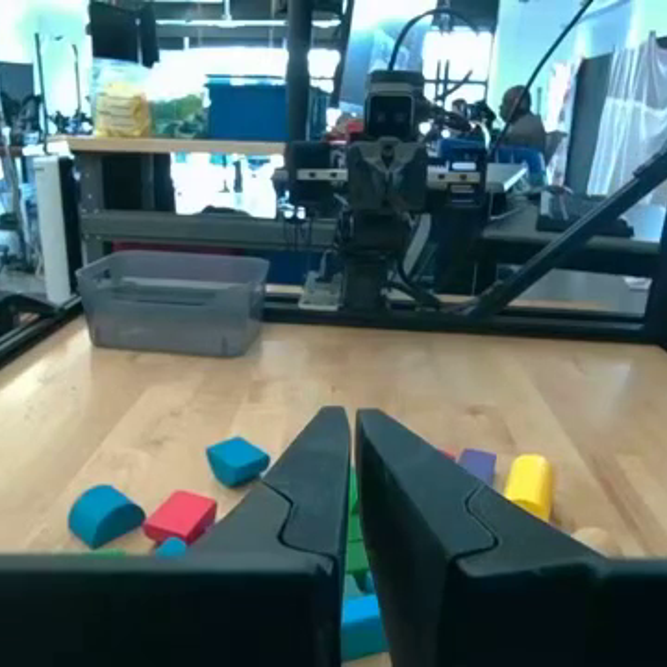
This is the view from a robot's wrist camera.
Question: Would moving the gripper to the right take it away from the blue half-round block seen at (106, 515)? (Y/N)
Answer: Y

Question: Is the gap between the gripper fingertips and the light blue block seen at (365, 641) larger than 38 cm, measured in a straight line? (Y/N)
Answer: N

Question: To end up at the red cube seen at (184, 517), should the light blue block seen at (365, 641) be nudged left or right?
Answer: left

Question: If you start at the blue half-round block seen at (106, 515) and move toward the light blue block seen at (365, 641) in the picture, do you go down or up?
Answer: down

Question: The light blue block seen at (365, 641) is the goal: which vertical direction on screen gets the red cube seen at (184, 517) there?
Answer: down

